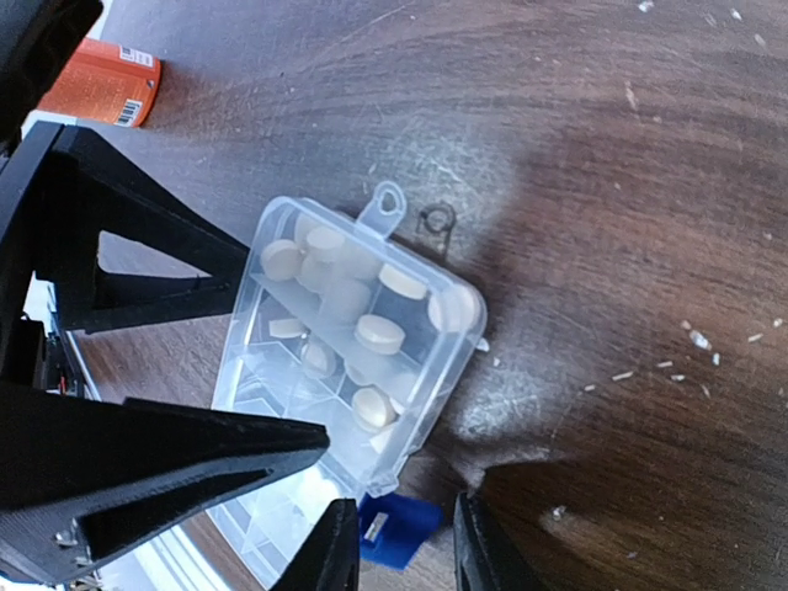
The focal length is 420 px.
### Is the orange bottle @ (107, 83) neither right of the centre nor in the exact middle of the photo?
Yes

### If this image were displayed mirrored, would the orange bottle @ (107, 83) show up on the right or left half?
Right

